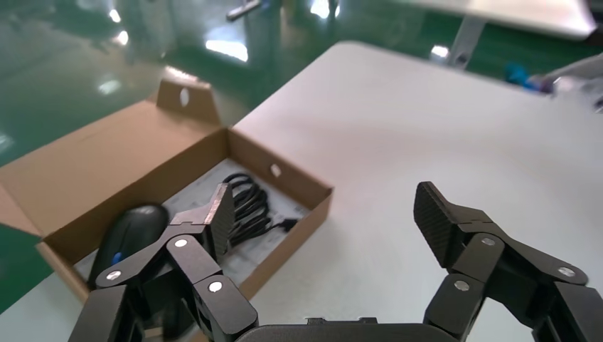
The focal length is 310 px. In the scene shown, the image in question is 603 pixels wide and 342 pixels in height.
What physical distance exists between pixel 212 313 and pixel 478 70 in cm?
281.1

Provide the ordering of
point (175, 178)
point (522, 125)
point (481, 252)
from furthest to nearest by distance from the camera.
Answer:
point (522, 125), point (175, 178), point (481, 252)

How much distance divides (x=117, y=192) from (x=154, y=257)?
0.960 ft

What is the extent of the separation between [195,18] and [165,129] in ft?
9.673

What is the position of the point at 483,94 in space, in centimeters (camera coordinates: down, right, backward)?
(-16.2, 36.5, -62.1)

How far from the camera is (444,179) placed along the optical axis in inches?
17.72

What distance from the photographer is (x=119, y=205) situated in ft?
1.176

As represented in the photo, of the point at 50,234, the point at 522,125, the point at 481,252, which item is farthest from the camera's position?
the point at 522,125

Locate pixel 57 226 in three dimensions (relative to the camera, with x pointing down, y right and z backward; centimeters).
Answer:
(5.3, -24.8, -31.0)

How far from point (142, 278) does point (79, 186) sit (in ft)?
1.087

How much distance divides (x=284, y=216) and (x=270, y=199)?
34 mm

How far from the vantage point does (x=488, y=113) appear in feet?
1.878

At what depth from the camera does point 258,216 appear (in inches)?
15.17

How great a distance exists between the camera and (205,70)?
2.237m

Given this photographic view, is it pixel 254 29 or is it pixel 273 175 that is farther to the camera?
pixel 254 29

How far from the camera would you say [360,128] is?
0.531 m

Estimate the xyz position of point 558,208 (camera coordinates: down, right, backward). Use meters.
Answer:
(0.046, 0.348, -0.416)

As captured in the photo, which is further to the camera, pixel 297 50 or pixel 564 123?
pixel 297 50

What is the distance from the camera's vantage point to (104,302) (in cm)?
8.4

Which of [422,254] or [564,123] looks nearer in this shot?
[422,254]

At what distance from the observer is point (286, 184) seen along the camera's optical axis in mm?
408

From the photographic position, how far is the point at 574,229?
0.392 metres

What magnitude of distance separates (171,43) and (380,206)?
2.666m
